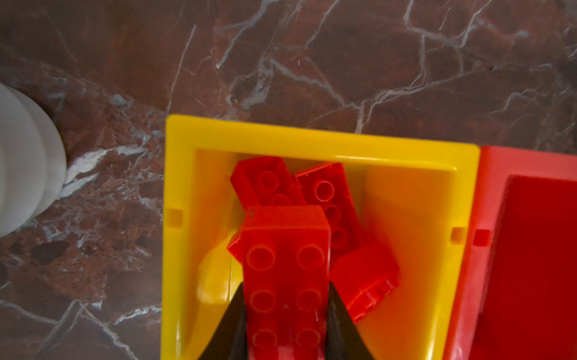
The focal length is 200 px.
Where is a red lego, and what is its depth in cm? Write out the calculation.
Pixel: (285, 234)
Edges: (243, 282), (328, 282)
Size in pixels = 328 - 243 = 85 px
Physical size ≈ 3.1 cm
Distance = focal length * physical size / size in pixels = 200 * 3.1 / 85 = 7.3 cm
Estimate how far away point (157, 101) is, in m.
0.142
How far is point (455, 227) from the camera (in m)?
0.083
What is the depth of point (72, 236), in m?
0.151
